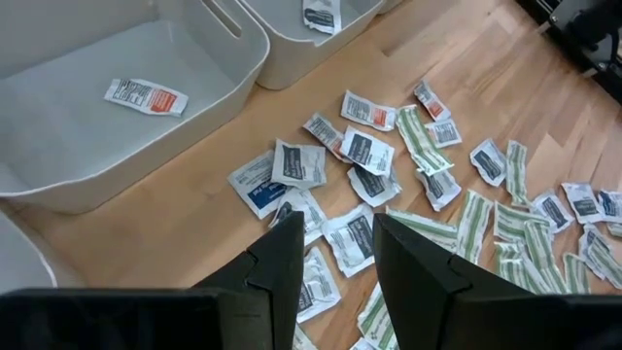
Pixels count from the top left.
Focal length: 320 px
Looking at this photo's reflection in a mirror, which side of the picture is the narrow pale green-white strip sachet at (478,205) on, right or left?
left
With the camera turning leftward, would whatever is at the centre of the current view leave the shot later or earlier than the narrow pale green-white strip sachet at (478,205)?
later
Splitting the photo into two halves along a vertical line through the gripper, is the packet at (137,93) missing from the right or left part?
right
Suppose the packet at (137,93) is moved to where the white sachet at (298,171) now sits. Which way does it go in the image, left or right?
right
